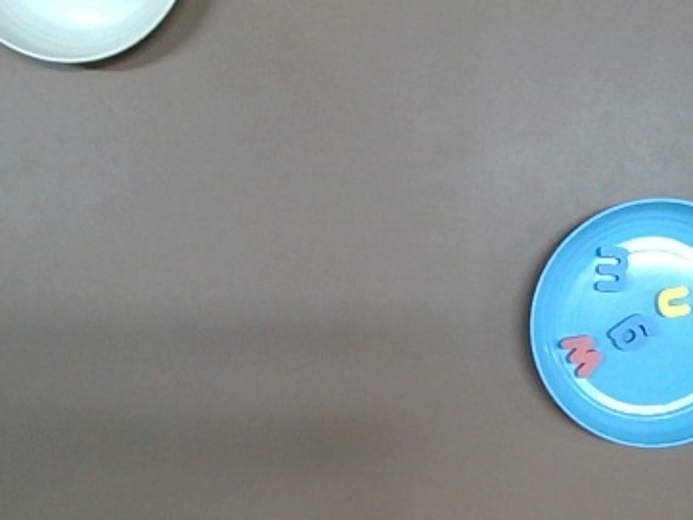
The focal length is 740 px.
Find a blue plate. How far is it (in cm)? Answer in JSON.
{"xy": [657, 306], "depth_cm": 59.8}
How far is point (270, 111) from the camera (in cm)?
58.7
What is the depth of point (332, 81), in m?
0.582
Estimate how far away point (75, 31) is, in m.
0.575
